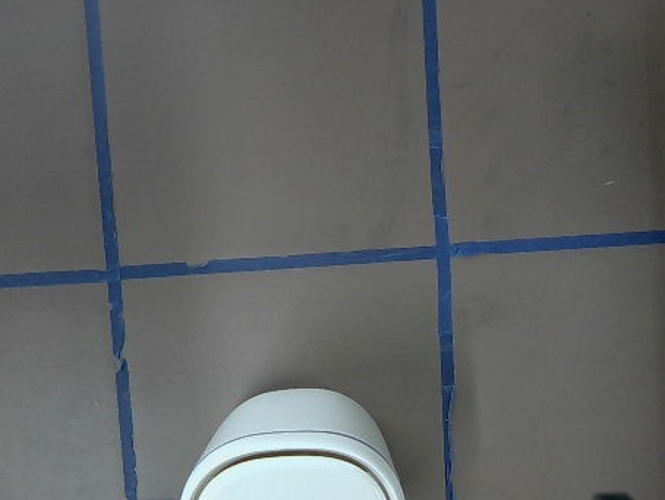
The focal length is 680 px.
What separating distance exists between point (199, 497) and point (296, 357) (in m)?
0.151

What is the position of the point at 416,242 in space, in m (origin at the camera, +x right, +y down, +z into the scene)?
(0.062, -0.005, 0.500)

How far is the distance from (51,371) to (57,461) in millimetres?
69

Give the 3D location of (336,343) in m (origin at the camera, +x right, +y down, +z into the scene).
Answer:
(0.003, 0.070, 0.506)

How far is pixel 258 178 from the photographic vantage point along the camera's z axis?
19.48 inches

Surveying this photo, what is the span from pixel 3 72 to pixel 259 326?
257 mm

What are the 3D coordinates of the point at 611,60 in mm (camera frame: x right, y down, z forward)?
(202, -137, 491)

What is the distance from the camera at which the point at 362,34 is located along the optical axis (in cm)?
48.7

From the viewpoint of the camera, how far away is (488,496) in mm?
516

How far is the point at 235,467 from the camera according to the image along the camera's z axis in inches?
14.70

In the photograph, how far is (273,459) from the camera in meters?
0.374

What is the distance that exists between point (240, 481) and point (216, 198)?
209mm

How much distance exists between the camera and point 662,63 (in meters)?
0.492

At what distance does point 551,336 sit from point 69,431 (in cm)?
37.0

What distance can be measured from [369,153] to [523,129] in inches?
4.46

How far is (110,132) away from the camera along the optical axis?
48.9 centimetres

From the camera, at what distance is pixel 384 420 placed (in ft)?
1.675

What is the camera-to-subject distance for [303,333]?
505mm
